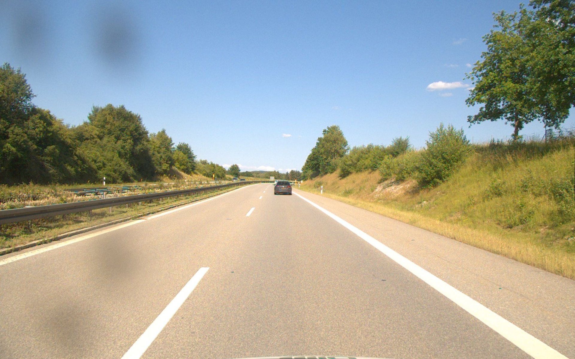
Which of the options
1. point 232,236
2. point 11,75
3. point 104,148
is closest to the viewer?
point 232,236

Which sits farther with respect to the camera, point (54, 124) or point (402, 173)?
point (54, 124)

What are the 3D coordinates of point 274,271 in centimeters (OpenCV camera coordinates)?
(-29, 152, 810)

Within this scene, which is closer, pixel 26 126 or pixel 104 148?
pixel 26 126

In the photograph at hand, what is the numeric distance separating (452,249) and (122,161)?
214 ft

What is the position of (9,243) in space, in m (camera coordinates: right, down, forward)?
(-5.93, 1.35, 10.14)

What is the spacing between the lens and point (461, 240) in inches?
489

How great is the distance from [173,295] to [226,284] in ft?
3.11

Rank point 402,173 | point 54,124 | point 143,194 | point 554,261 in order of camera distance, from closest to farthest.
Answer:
point 554,261 < point 143,194 < point 402,173 < point 54,124

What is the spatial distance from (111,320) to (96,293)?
1.38 m

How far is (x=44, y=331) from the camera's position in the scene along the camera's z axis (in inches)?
192

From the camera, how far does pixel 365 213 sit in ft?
73.4

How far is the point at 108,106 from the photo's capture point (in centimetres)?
7617

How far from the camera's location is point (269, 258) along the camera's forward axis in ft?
30.9

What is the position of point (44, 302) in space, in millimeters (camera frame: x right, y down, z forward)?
(-3089, 1492, 6019)

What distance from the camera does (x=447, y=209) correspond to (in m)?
25.3

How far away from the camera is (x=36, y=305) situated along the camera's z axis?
5.87 m

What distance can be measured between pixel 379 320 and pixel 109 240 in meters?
8.57

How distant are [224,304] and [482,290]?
3.62 m

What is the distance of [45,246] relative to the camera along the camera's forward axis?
10.9 metres

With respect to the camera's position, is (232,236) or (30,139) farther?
(30,139)

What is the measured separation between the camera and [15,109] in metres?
46.5

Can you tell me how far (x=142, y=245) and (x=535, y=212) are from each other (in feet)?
45.6
